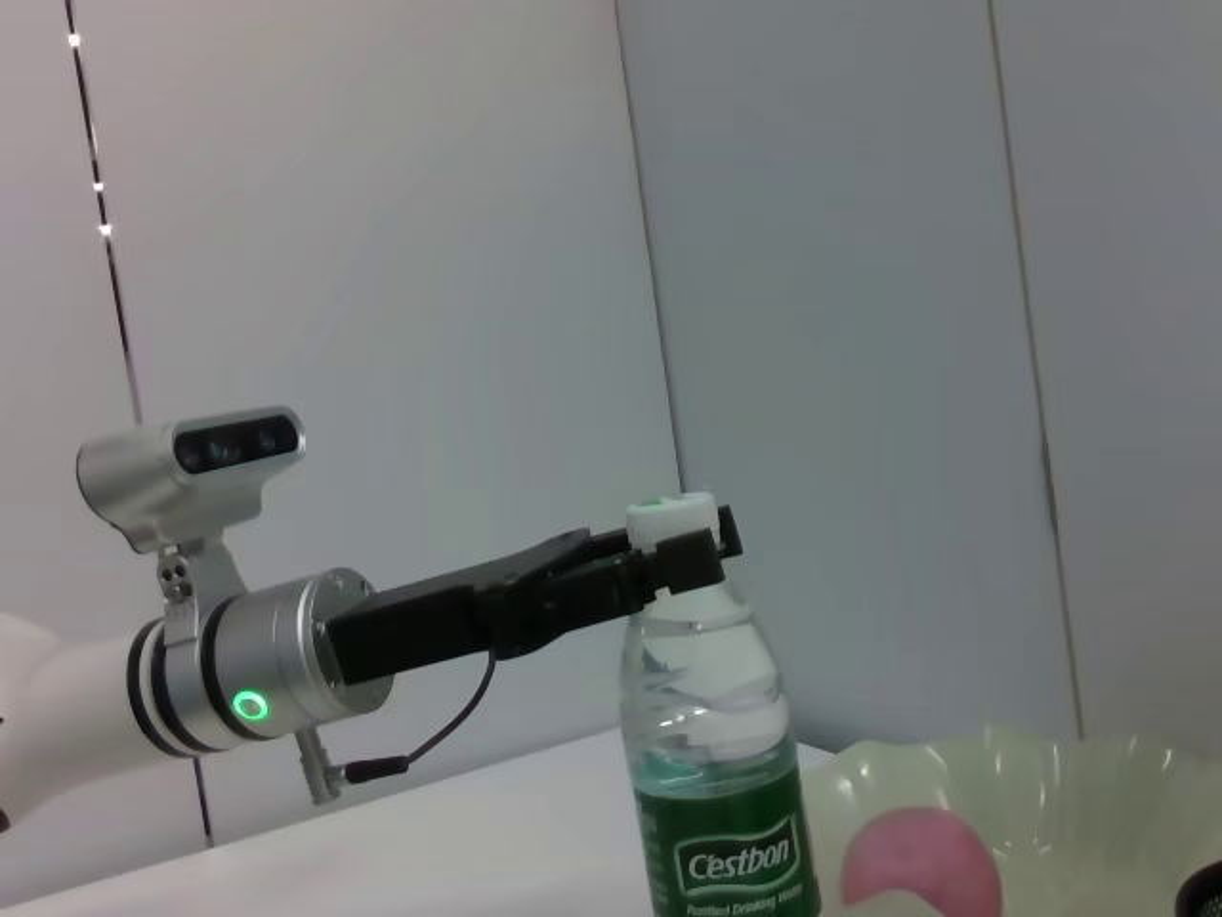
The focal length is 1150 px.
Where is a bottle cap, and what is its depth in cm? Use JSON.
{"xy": [655, 520], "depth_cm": 41.9}
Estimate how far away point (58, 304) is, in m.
0.750
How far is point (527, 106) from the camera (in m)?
0.900
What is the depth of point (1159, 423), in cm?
55.0
